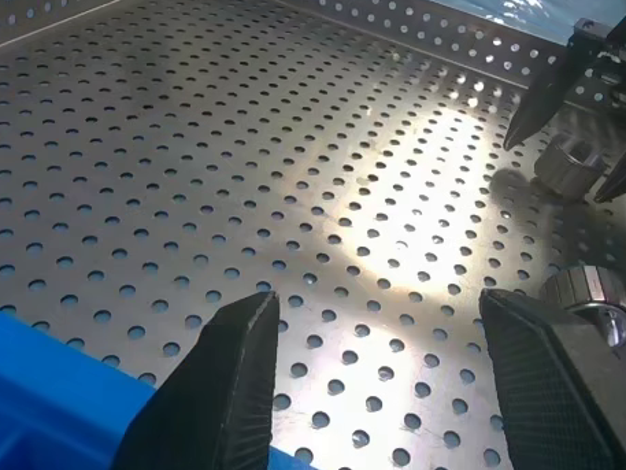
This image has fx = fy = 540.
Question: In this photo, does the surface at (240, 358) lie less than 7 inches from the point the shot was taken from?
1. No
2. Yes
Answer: 2. Yes

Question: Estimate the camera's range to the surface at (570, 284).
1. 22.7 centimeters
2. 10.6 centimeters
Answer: 1. 22.7 centimeters

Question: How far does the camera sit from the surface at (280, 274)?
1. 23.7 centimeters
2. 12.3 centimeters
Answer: 1. 23.7 centimeters

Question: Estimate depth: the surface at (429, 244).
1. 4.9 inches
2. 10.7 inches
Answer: 2. 10.7 inches

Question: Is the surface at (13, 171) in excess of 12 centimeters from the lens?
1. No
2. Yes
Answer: 2. Yes

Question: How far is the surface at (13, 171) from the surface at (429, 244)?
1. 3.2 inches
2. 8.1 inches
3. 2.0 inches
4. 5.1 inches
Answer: 2. 8.1 inches

